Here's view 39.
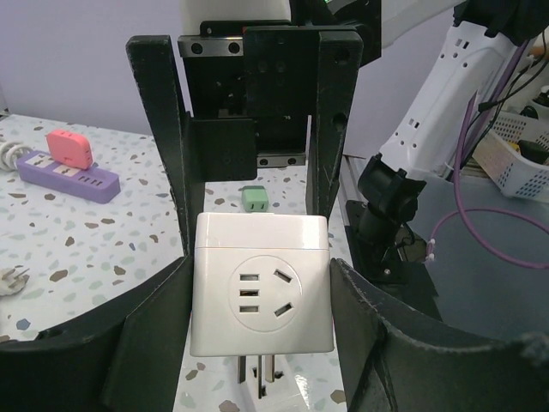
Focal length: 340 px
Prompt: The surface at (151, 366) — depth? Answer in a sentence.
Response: Measured from the camera, the surface at (151, 366) is 9.3 cm away.

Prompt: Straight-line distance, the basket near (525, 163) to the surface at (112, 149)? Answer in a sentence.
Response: As the crow flies, the basket near (525, 163) to the surface at (112, 149) is 87.4 cm.

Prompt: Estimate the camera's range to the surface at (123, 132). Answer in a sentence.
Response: From where the picture was taken, the surface at (123, 132) is about 73.1 cm away.

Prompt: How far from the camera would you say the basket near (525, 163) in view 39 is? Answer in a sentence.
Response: The distance between the lens and the basket near (525, 163) in view 39 is 72.0 cm.

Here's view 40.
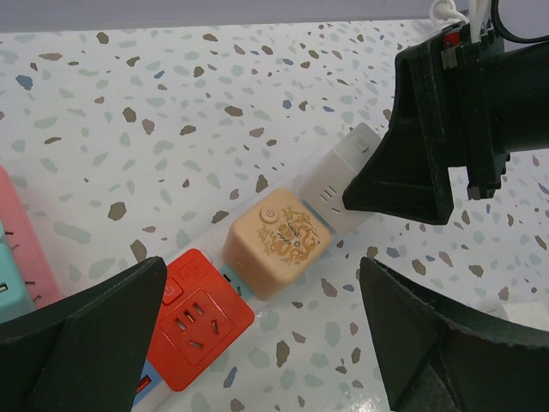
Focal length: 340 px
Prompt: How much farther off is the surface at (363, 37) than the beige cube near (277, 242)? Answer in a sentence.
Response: The depth of the surface at (363, 37) minus the depth of the beige cube near (277, 242) comes out to 31.6 cm.

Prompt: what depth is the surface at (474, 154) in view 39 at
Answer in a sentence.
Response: The range from the camera to the surface at (474, 154) in view 39 is 88.1 cm.

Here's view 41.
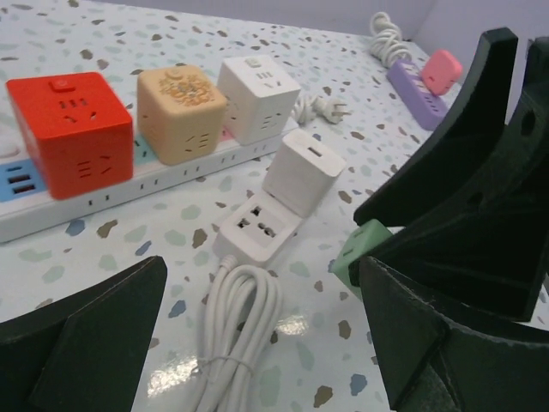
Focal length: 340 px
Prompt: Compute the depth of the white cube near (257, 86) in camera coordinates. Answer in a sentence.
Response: The camera sees the white cube near (257, 86) at a depth of 30.1 cm.

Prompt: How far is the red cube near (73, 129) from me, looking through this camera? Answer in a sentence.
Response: The red cube near (73, 129) appears at a camera distance of 20.5 cm.

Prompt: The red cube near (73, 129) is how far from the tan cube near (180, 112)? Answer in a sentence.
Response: The tan cube near (180, 112) and the red cube near (73, 129) are 7.3 cm apart.

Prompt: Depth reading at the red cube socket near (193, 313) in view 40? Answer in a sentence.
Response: The range from the camera to the red cube socket near (193, 313) in view 40 is 18.8 cm.

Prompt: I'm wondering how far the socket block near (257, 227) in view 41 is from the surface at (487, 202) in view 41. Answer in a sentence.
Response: In the real scene, the surface at (487, 202) in view 41 and the socket block near (257, 227) in view 41 are separated by 18.8 cm, point to point.

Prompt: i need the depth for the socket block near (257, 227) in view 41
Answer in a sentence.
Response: The socket block near (257, 227) in view 41 sits 27.9 cm from the camera.

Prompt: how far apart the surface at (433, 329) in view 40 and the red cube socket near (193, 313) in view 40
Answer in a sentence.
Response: In the real scene, the surface at (433, 329) in view 40 and the red cube socket near (193, 313) in view 40 are separated by 14.2 cm, point to point.

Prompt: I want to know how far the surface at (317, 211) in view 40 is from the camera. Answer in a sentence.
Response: The distance between the camera and the surface at (317, 211) in view 40 comes out to 27.9 cm.

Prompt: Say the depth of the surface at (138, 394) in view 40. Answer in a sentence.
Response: The picture puts the surface at (138, 394) in view 40 at a depth of 21.2 cm.

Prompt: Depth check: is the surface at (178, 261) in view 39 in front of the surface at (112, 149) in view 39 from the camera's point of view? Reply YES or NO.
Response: YES.

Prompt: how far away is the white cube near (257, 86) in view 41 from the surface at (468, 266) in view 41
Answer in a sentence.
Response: A string stretched from the surface at (468, 266) in view 41 to the white cube near (257, 86) in view 41 would measure 23.1 cm.

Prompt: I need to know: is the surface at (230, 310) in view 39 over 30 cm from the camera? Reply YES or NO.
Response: NO.

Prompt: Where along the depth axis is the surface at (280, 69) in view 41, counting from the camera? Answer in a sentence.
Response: The surface at (280, 69) in view 41 lies at roughly 33.1 cm from the camera.

